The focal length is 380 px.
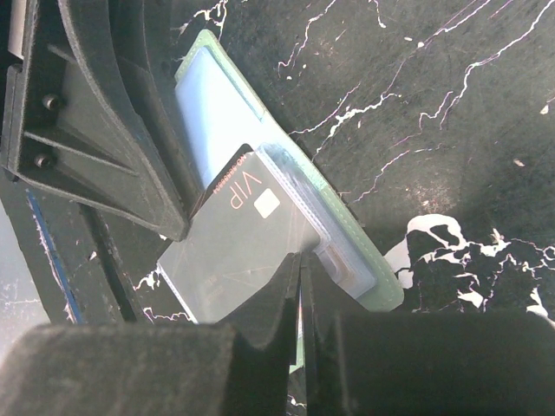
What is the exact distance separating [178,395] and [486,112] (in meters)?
0.13

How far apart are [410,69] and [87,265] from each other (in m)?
0.29

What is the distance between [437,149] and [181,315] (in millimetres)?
184

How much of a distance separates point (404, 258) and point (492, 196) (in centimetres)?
4.0

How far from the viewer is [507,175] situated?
120 millimetres

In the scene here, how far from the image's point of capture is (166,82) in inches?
7.63

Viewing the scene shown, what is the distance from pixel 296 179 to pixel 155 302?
151mm

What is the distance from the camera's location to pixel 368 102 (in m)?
0.15

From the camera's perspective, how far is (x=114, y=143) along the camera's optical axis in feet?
0.58

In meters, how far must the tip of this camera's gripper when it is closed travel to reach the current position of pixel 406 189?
0.05

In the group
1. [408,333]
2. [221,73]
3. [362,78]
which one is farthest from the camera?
[221,73]

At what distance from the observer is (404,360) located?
3.0 cm

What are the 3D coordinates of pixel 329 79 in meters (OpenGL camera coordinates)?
(0.022, 0.054, -0.157)

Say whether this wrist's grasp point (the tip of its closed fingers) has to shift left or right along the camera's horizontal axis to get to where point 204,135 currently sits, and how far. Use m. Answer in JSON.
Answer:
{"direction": "left", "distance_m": 0.046}

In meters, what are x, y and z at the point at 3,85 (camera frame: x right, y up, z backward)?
(-0.117, 0.053, -0.170)

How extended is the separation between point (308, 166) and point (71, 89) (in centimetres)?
11.0

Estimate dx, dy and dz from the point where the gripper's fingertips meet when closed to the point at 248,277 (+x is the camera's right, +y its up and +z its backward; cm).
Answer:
(-2.2, -1.1, -2.1)

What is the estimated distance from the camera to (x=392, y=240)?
0.15 metres

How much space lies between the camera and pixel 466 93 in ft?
0.41

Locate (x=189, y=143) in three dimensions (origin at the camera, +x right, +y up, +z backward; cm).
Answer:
(-4.5, 3.3, -19.9)

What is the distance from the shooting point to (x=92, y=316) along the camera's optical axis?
1.059 ft

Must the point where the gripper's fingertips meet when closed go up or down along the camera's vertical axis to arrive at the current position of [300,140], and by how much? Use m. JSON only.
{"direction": "up", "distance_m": 0.051}

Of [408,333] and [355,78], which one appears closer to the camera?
[408,333]

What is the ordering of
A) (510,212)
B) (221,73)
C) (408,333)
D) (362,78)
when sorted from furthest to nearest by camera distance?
(221,73), (362,78), (510,212), (408,333)

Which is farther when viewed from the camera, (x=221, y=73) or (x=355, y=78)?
(x=221, y=73)

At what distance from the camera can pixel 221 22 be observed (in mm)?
190
